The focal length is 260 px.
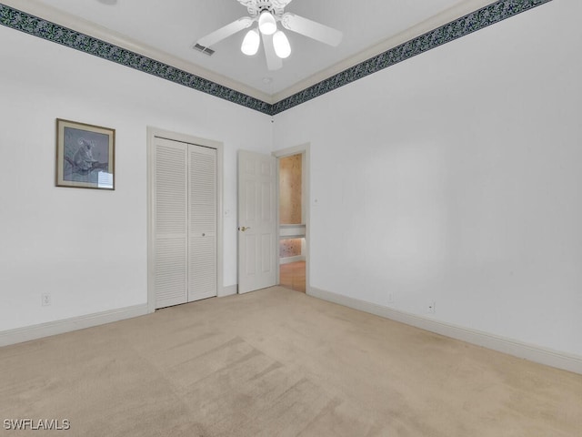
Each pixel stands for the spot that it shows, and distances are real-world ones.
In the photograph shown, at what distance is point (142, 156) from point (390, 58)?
10.4 ft

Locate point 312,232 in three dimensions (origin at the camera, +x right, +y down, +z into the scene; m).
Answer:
(0.32, 0.21, 3.96)

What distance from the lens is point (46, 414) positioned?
1569 mm

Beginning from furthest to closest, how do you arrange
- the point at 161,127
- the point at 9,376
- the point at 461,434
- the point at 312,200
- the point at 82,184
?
the point at 312,200
the point at 161,127
the point at 82,184
the point at 9,376
the point at 461,434

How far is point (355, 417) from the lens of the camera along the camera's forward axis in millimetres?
1563

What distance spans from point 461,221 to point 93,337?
376cm

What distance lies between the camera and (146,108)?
326 centimetres

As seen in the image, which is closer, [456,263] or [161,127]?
[456,263]

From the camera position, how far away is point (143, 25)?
9.29 feet

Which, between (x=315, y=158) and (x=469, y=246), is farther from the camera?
(x=315, y=158)

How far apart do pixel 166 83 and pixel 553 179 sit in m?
4.19

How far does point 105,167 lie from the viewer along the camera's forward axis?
9.63ft

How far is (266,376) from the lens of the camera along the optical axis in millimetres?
1959

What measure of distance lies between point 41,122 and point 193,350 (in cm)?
263

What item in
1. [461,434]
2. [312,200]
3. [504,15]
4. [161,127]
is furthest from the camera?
[312,200]

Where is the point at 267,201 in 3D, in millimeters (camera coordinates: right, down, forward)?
(-394, -286, 4484)

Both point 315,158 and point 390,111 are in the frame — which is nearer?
point 390,111

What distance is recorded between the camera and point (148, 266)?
10.6ft

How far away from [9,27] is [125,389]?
3.34 metres

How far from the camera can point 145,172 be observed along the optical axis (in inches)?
127

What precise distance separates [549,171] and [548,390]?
162 cm

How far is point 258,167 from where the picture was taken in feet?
14.3

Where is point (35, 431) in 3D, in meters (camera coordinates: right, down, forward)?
(-1.41, 1.17, 1.46)
